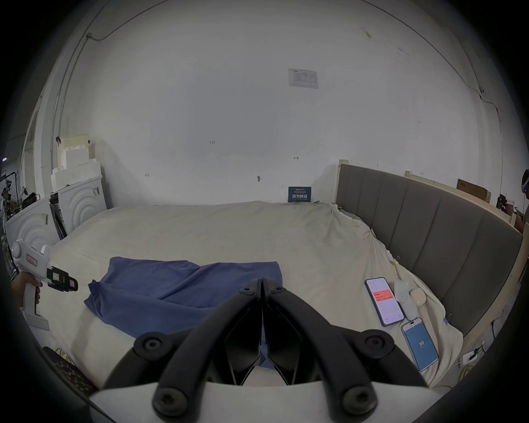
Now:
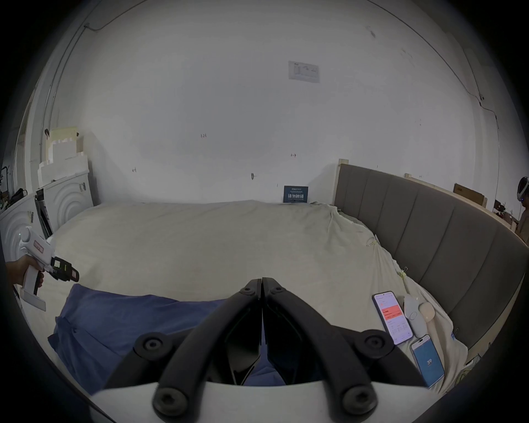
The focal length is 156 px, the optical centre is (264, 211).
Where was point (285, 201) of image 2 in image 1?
[290, 201]
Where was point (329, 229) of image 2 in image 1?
[329, 224]
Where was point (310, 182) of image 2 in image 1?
[312, 182]
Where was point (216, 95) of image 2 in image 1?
[222, 104]
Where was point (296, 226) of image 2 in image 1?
[298, 223]
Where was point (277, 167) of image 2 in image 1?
[281, 169]
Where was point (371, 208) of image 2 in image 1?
[368, 204]
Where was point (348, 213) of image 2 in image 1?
[347, 210]
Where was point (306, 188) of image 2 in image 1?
[309, 189]
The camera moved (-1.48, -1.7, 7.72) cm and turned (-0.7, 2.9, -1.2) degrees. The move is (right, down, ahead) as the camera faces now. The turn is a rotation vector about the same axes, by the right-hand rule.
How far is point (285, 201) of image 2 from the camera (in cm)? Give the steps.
In image 1: (290, 201)
Lens distortion: small
With the camera's turn undone = (290, 201) rotated by (0.7, -2.9, 1.2) degrees = (282, 200)
Parallax in x = 282 - 285 = -3 px, too small to triangulate
Estimated depth ~ 111.0 cm
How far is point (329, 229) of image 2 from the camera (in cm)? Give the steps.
In image 1: (329, 224)
Lens distortion: small
With the camera's turn undone = (329, 224) rotated by (0.7, -2.9, 1.2) degrees = (320, 223)
Parallax in x = 320 - 329 = -9 px, too small to triangulate
Estimated depth ~ 66.8 cm
